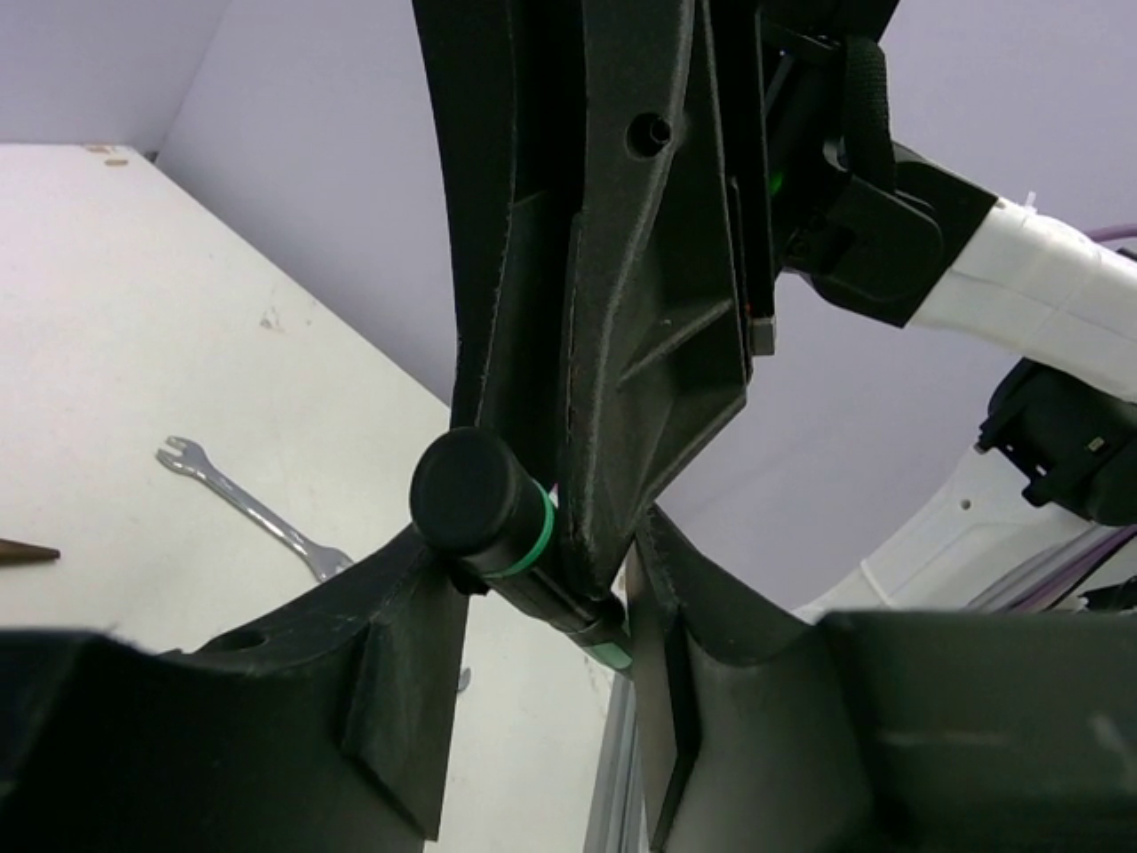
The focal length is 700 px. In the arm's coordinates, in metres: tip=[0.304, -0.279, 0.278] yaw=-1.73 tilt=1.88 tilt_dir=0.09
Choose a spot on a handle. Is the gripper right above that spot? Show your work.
Handle: pixel (484, 502)
Spot straight below the gripper: (546, 511)
Gap right in the picture ≈ -0.022 m
Gap up in the picture ≈ -0.040 m
Picture right, in the arm's axes = (cos(yaw), sin(yaw)) = (cos(-1.73), sin(-1.73)) = (-0.159, -0.987)
Picture up, in the arm's axes = (-sin(yaw), cos(yaw)) = (0.987, -0.159)
Move = gap right * picture right + gap up * picture up = -0.022 * (-0.159, -0.987) + (-0.040) * (0.987, -0.159) = (-0.036, 0.028) m
New position = tip + move = (0.304, -0.279) + (-0.036, 0.028) = (0.268, -0.251) m
Length of the move = sqrt((-0.036)^2 + 0.028^2) = 0.046 m
Lined up (within 0.02 m)? 0.046 >= 0.02, so no
